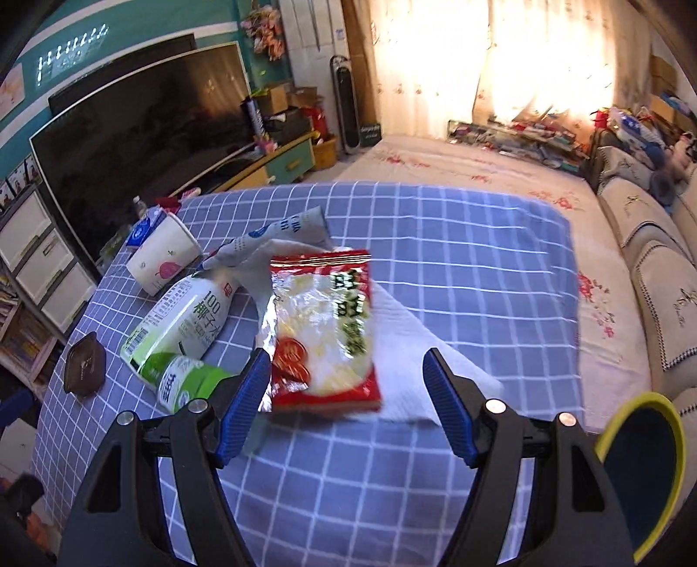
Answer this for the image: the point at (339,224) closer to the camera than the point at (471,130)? Yes.
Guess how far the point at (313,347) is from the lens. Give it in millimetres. 151
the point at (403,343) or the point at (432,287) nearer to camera point at (403,343)
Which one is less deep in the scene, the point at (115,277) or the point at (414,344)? point at (414,344)
